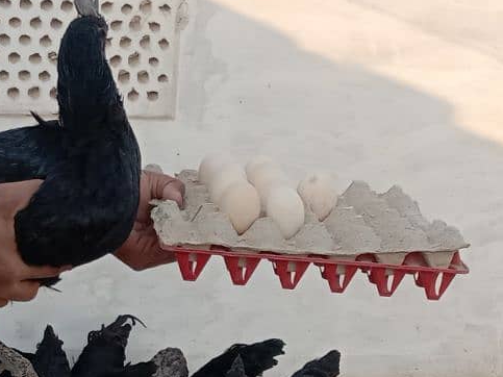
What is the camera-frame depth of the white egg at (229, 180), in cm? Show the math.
Opposite edges: (210, 198), (243, 167)
Actual size across the view ≈ 12.3 cm
Apparent size = sqrt((243 - 210)^2 + (198 - 167)^2) = 45 px
Focal length ≈ 1150 px
Distance from the camera = focal length * actual size / apparent size = 1150 * 12.3 / 45 = 314.3 cm
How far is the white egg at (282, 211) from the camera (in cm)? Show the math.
Opposite edges: (285, 184), (285, 238)
Actual size across the view ≈ 13.6 cm
Apparent size = 238 - 184 = 54 px
Distance from the camera = focal length * actual size / apparent size = 1150 * 13.6 / 54 = 289.6 cm
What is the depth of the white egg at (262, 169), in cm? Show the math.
Opposite edges: (246, 178), (275, 164)
Actual size across the view ≈ 9.8 cm
Apparent size = sqrt((275 - 246)^2 + (178 - 164)^2) = 32 px
Distance from the camera = focal length * actual size / apparent size = 1150 * 9.8 / 32 = 352.2 cm
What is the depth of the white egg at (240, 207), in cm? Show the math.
Opposite edges: (229, 186), (253, 224)
Actual size across the view ≈ 11.6 cm
Apparent size = sqrt((253 - 229)^2 + (224 - 186)^2) = 45 px
Distance from the camera = focal length * actual size / apparent size = 1150 * 11.6 / 45 = 296.4 cm
